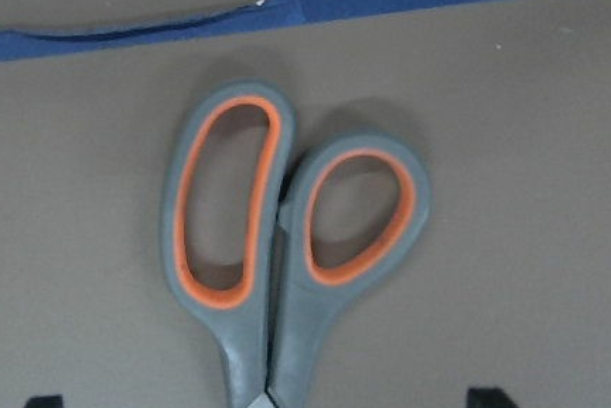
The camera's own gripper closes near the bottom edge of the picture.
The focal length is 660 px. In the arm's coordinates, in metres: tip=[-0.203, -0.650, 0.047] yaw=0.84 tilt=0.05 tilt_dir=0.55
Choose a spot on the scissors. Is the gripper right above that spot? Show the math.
Scissors: at (268, 364)
Where the gripper would land: (247, 345)
Gap right in the picture ≈ 0.007 m
Gap up in the picture ≈ -0.008 m
Picture right, in the arm's axes = (cos(yaw), sin(yaw)) = (cos(0.84), sin(0.84)) = (0.667, 0.745)
Picture up, in the arm's axes = (-sin(yaw), cos(yaw)) = (-0.745, 0.667)
Move = gap right × picture right + gap up × picture up = 0.007 × (0.667, 0.745) + (-0.008) × (-0.745, 0.667) = (0.011, 0.000) m
Target = tip + move = (-0.203, -0.650) + (0.011, 0.000) = (-0.192, -0.650) m
Distance to move = √(0.011² + 0.000²) = 0.011 m
Lined up (within 0.02 m)? 0.011 < 0.02, so yes
